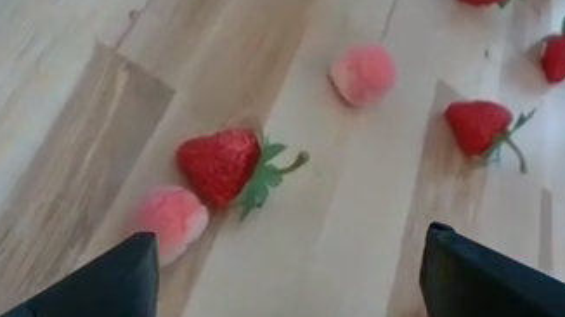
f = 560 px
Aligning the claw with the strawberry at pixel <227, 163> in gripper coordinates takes 0.013 m to the left and 0.023 m down.
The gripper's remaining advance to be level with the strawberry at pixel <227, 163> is 0.112 m.
